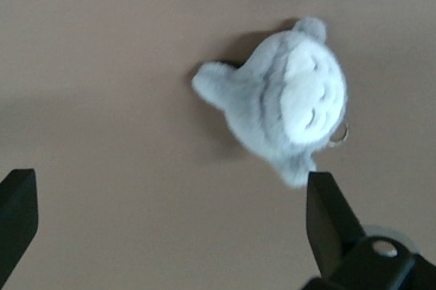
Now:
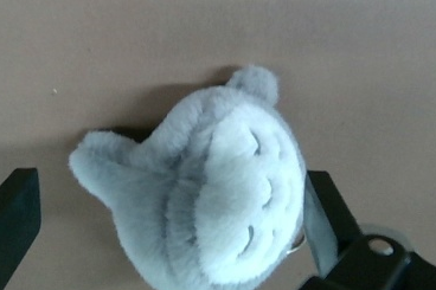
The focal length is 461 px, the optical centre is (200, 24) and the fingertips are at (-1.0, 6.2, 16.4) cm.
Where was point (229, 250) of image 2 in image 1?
[300, 123]
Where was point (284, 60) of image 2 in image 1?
[330, 13]
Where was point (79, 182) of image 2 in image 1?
[200, 95]
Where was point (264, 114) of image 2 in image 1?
[318, 46]
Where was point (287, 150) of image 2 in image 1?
[333, 68]
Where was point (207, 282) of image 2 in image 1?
[288, 141]
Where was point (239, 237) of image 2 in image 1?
[306, 115]
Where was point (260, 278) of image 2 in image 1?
[318, 143]
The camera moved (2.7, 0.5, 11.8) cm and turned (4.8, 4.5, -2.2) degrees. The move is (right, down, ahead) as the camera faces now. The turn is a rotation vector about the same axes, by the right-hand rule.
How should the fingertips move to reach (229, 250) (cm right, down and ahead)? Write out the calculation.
Same point in image 1: (300, 123)
Lens distortion: small
With the camera's turn undone = (300, 123) rotated by (-4.8, -4.5, 2.2) degrees = (260, 166)
Disparity in y = 166 - 250 = -84 px
Pixels from centre = 166 - 24 = 142 px
Depth = (focal length × move down - pixels from centre × move ahead) / disparity = (461 × 0.5 - 142 × 11.8) / (-84) = (230.5 - 1675.6) / (-84) = -1445.1 / (-84) = 17.2 cm
Right of the camera = (x - centre x) × depth / focal length = (229 - 200) × 17.2 / 461 = 1.1 cm
Down from the camera = (y - centre y) × depth / focal length = (250 - 24) × 17.2 / 461 = 8.4 cm
From the fingertips = (right, down, depth) - fingertips = (1.1, 8.4, 17.2) - (-1.0, 6.2, 16.4) = (2.1, 2.2, 0.8) cm
If I closed now, would that point be between the fingertips? no
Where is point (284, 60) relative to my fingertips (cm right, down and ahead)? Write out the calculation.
Same point in image 1: (330, 13)
Lens distortion: small
With the camera's turn undone = (330, 13) rotated by (-4.8, -4.5, 2.2) degrees = (291, 56)
Disparity in x = 291 - 284 = 7 px, too small to triangulate
Depth ≈ 25.0 cm
Right of the camera = (x - centre x) × depth / focal length = (284 - 200) × 25.0 / 461 = 4.6 cm
Down from the camera = (y - centre y) × depth / focal length = (60 - 24) × 25.0 / 461 = 2.0 cm
From the fingertips = (right, down, depth) - fingertips = (4.6, 2.0, 25.0) - (-1.0, 6.2, 16.4) = (5.6, -4.2, 8.6) cm
If I closed now, would that point be between the fingertips? no
